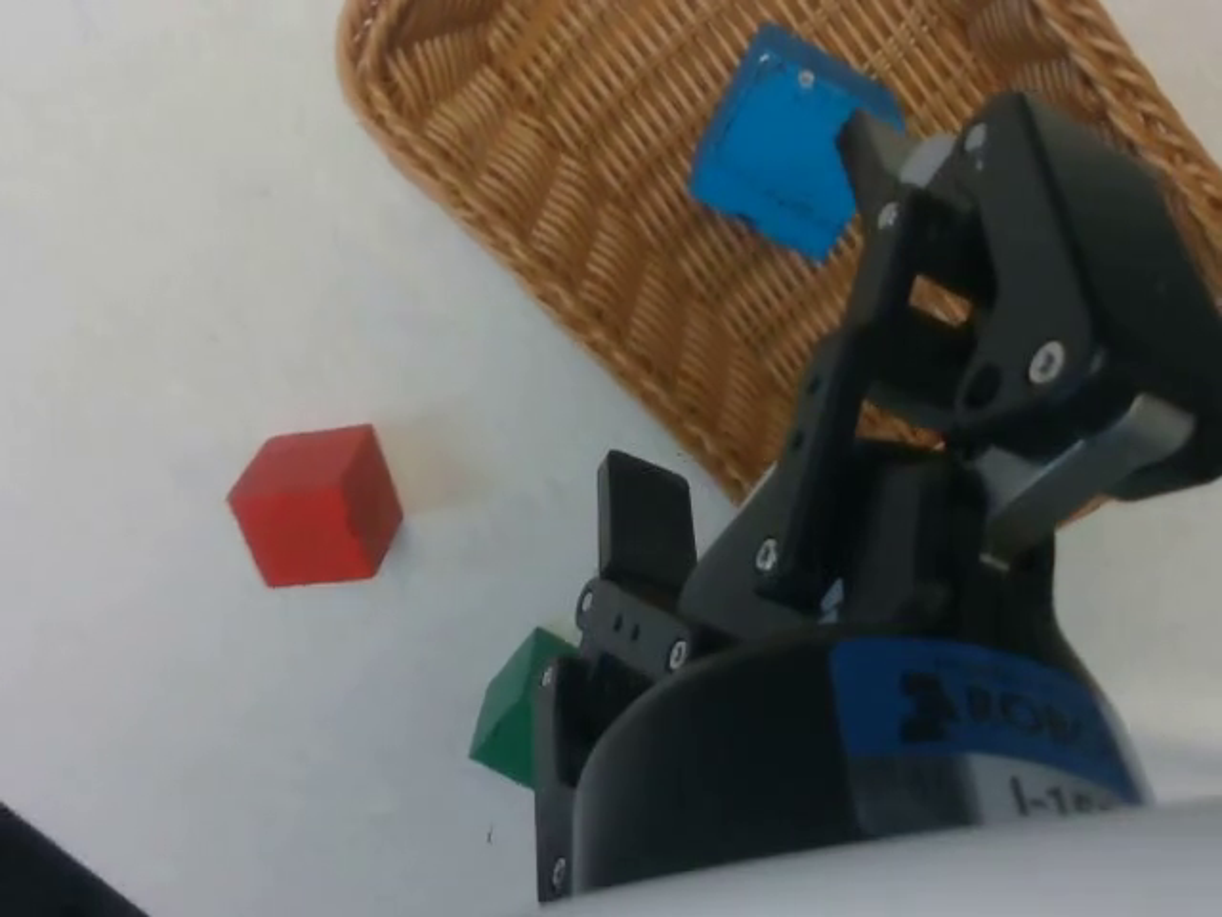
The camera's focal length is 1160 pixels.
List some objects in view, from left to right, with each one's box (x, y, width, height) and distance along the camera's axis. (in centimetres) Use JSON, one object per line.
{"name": "red cube", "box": [229, 424, 174, 162], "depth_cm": 47.0}
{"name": "brown wicker basket", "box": [338, 0, 884, 495], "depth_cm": 41.5}
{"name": "green cube", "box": [470, 629, 107, 160], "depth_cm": 53.0}
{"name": "blue cube", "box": [689, 25, 214, 235], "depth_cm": 35.8}

